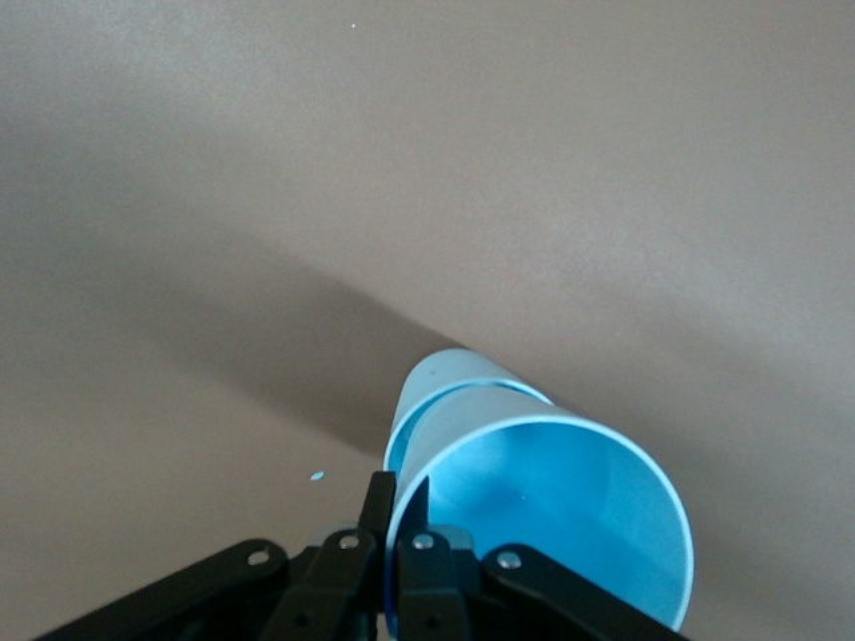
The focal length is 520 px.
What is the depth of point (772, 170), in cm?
26.7
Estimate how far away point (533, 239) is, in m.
0.265
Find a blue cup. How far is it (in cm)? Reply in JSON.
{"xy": [524, 470], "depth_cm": 21.8}
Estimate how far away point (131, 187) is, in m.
0.244
